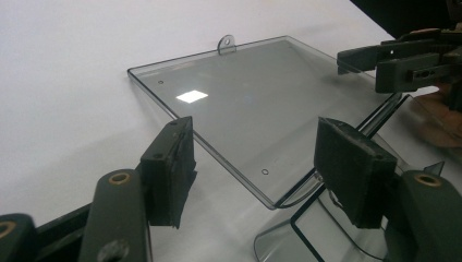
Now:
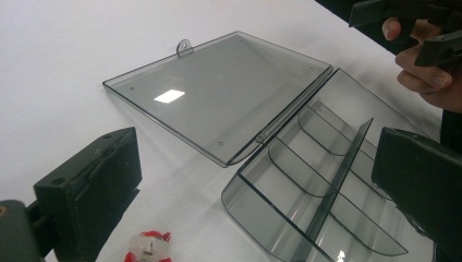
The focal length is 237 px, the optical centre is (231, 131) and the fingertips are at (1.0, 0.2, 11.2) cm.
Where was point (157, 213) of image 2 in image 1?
[167, 250]
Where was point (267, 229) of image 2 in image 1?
out of view
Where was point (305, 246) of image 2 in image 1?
out of view
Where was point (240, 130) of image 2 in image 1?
[281, 152]
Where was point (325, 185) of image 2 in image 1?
[382, 241]
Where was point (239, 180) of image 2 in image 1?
[288, 228]
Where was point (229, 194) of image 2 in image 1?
[264, 240]
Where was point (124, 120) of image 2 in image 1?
[145, 119]
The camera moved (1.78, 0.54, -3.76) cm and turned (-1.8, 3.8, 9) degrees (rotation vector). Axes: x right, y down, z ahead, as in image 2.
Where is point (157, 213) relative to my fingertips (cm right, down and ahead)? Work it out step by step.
In image 1: (167, 250)
Lens distortion: small
Without the rotation = (167, 250) rotated by (1.8, -3.8, -9) degrees = (170, 253)
Disparity in y = 253 - 213 = 40 px
Pixels from centre = 253 - 131 = 122 px
Depth = (focal length * move down - pixels from centre * move ahead) / disparity = (237 * 0.54 - 122 * (-3.76)) / 40 = (127.98 - (-458.72)) / 40 = 586.7 / 40 = 14.7 cm
Right of the camera = (x - centre x) * depth / focal length = (157 - 231) * 14.7 / 237 = -4.6 cm
Down from the camera = (y - centre y) * depth / focal length = (213 - 131) * 14.7 / 237 = 5.1 cm
Offset = (right, down, depth) - fingertips = (-4.6, 5.1, 14.7) - (1.0, 0.2, 11.2) = (-5.6, 4.9, 3.5) cm
Between the fingers? no
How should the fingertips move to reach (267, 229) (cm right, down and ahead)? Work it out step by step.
In image 1: out of view, so can't triangulate
Depth by eye ~ 14.7 cm
Right of the camera = (x - centre x) * depth / focal length = (267 - 231) * 14.7 / 237 = 2.2 cm
Down from the camera = (y - centre y) * depth / focal length = (229 - 131) * 14.7 / 237 = 6.1 cm
Offset = (right, down, depth) - fingertips = (2.2, 6.1, 14.7) - (1.0, 0.2, 11.2) = (1.2, 5.9, 3.5) cm
Between the fingers? no
